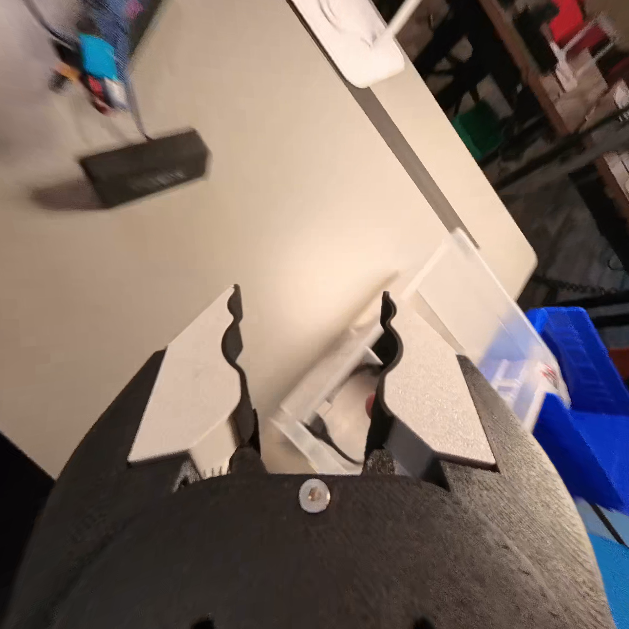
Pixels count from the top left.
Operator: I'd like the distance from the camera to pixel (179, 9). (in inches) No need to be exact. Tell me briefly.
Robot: From where the picture was taken, pixel (179, 9) is about 13 in away.
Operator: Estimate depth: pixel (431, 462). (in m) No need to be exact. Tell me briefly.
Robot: From the viewpoint of this photo, pixel (431, 462) is 0.06 m away.
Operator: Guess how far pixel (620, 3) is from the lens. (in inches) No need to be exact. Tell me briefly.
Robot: Pixel (620, 3) lies at roughly 40 in from the camera.
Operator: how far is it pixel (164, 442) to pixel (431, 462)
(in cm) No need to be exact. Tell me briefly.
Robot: Measured point to point, pixel (164, 442) and pixel (431, 462) are 6 cm apart.
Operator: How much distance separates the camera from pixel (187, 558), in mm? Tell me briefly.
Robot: In camera coordinates, pixel (187, 558) has a depth of 43 mm.
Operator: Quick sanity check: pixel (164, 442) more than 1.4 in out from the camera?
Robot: yes
